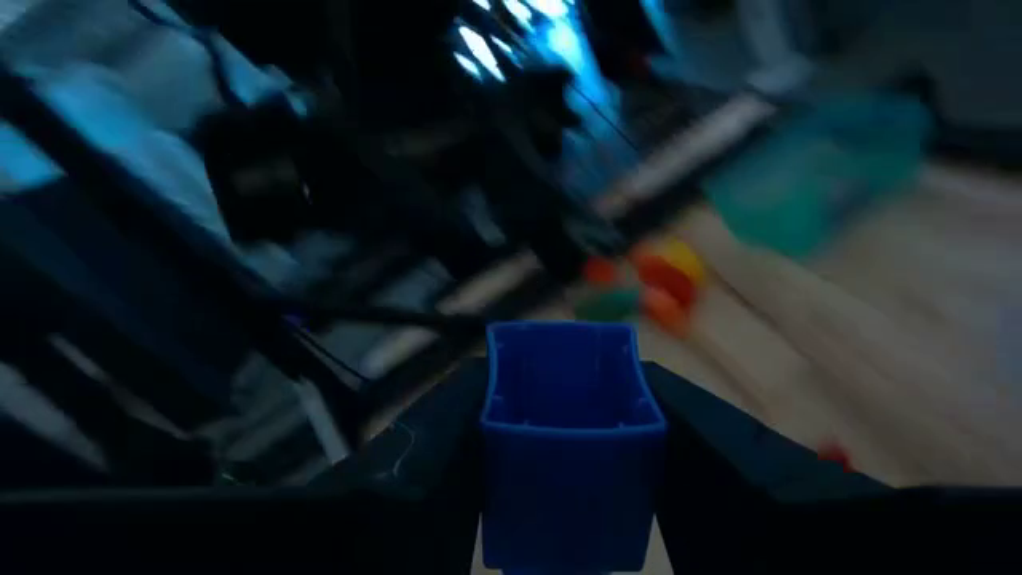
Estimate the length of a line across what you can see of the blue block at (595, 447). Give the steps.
Real size ≈ 2.8 cm
Opposite edges: (485, 445), (661, 449)
Apparent size = √((661 − 485)² + (449 − 445)²) = 176 px
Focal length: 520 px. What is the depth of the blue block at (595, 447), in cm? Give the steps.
Distance from the camera = focal length × real size / apparent size = 520 × 2.8 / 176 = 8.3 cm
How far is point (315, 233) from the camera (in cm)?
23.1
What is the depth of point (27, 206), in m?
2.493
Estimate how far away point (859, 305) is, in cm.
43.7
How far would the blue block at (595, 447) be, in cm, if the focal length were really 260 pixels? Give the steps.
Distance from the camera = focal length × real size / apparent size = 260 × 2.8 / 176 = 4.1 cm
